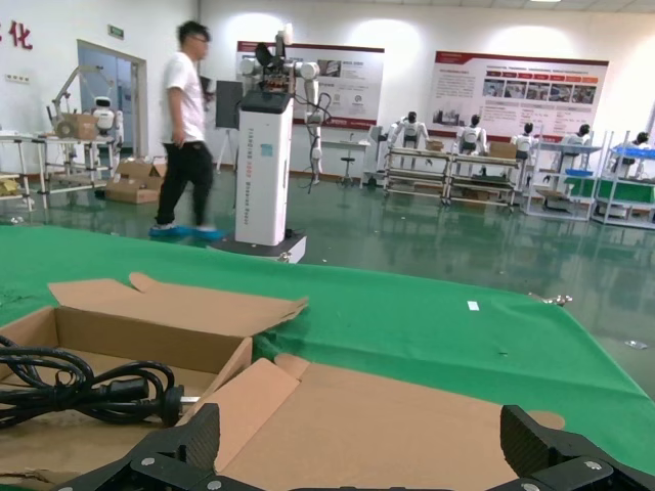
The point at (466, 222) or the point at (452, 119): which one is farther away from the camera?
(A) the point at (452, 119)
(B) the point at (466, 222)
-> A
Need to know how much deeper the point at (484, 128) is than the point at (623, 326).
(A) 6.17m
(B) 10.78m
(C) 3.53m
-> C
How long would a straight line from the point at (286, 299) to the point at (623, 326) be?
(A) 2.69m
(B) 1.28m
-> A
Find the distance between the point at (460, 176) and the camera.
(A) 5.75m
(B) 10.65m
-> A
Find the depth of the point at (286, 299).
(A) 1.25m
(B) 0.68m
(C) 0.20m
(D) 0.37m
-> B
